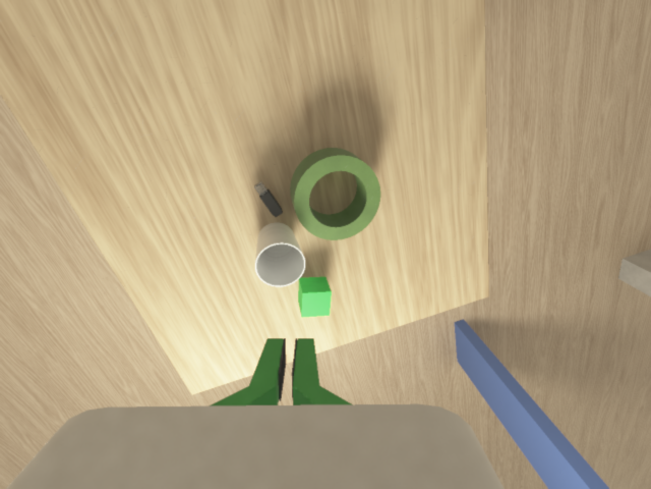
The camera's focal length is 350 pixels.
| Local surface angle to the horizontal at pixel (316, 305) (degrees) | 0 |
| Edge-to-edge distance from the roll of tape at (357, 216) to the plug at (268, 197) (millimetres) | 17 |
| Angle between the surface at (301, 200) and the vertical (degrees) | 90 |
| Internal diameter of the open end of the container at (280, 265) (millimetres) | 61 |
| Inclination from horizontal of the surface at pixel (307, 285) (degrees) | 90 |
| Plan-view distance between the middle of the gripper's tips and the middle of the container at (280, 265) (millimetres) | 125 |
